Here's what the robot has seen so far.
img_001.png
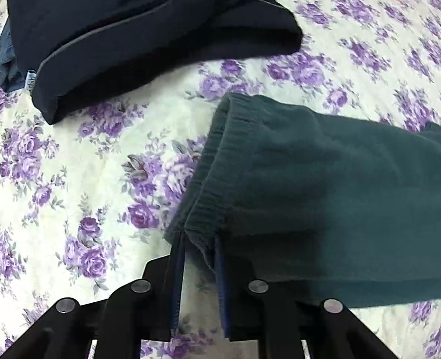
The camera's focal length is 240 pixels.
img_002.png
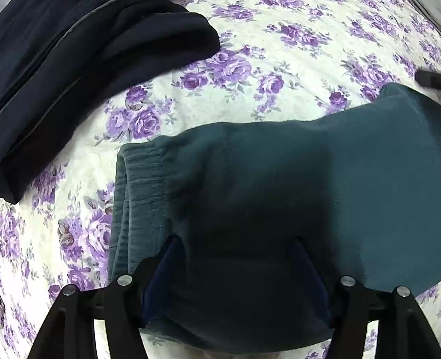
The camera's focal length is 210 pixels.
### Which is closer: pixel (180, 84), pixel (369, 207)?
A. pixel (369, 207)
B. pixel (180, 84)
A

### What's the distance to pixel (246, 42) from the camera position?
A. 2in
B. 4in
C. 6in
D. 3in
C

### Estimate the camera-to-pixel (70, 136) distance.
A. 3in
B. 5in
B

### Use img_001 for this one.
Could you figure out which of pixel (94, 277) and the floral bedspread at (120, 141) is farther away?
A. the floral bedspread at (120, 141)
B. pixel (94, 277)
A

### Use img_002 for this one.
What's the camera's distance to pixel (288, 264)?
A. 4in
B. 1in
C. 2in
A

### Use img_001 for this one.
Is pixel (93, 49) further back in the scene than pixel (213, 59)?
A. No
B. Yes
A

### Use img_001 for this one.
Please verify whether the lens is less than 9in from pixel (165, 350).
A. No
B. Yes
B

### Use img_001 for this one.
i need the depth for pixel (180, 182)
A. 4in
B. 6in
B

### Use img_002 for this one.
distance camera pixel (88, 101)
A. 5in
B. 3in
A

